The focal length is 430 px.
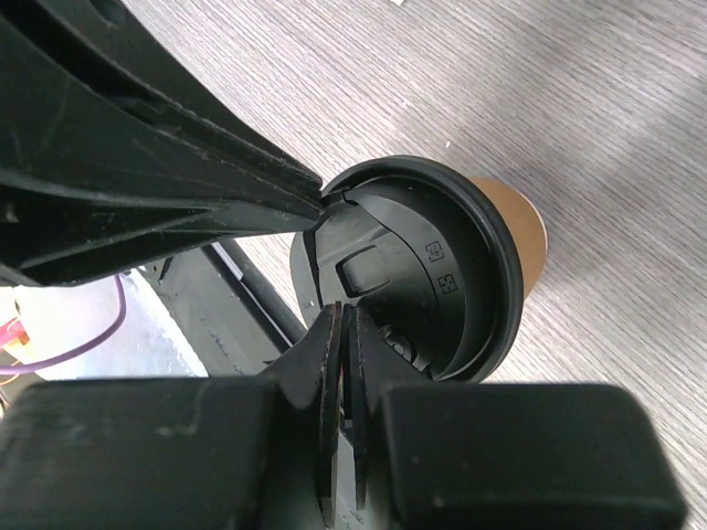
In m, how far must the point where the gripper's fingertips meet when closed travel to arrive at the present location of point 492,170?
0.116

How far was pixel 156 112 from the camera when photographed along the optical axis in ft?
0.286

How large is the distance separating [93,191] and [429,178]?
0.310 ft

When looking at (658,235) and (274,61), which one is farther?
(274,61)

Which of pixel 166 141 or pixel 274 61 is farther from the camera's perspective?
pixel 274 61

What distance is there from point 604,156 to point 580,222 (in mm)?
30

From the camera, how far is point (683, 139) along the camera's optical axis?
6.55 inches

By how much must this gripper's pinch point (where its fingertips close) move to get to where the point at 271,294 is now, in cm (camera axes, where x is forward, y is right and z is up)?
(21.4, -6.8, -0.7)

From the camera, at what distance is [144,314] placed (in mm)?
488

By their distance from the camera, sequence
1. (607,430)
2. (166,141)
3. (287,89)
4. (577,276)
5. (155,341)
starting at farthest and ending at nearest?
(155,341) → (287,89) → (577,276) → (166,141) → (607,430)

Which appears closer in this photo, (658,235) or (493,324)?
(493,324)

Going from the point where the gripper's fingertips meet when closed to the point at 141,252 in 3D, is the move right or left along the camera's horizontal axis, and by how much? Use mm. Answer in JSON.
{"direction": "left", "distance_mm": 59}

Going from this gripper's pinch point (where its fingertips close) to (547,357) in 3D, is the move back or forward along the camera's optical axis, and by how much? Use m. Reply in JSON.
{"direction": "forward", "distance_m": 0.068}

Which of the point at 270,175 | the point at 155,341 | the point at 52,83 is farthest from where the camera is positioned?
the point at 155,341

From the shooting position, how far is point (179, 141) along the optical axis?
91mm

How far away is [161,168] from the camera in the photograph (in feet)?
0.279

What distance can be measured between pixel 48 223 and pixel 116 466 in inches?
3.57

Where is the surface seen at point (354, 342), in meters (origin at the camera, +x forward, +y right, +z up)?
(0.107, 0.000, -0.019)

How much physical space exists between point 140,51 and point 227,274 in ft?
1.030

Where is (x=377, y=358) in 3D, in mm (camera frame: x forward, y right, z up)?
(96, 5, -21)

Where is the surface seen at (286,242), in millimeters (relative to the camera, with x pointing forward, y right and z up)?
(320, -51, 16)

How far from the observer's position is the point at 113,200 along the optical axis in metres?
0.076

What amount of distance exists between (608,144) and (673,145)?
0.075 feet

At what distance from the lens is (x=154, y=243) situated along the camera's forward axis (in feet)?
0.411

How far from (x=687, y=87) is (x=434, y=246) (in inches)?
4.91

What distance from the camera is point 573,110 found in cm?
18.7

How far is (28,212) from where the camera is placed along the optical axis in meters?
0.098
